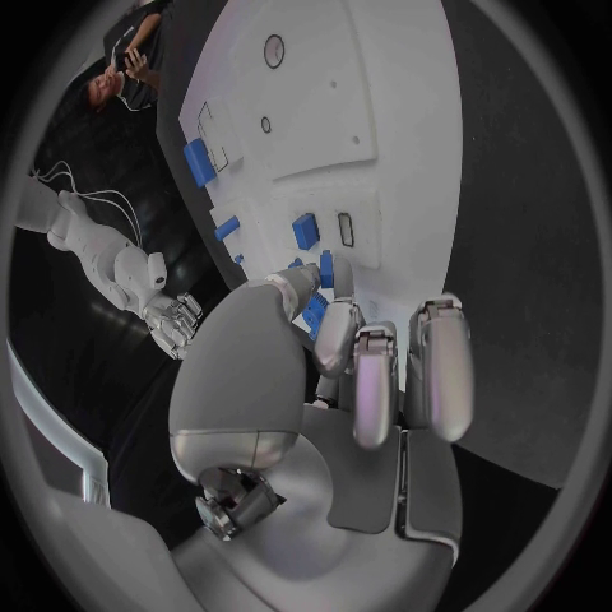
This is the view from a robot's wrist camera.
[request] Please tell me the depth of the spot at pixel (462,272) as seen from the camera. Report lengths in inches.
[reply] 3.5in
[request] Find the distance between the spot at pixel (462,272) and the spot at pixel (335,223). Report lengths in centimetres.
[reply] 10.0cm
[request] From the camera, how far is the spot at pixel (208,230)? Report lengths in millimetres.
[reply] 420mm
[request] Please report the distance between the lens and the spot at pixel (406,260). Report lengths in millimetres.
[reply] 118mm
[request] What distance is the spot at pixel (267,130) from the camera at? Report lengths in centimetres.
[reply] 11.8cm
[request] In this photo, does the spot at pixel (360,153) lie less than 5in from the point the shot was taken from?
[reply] Yes
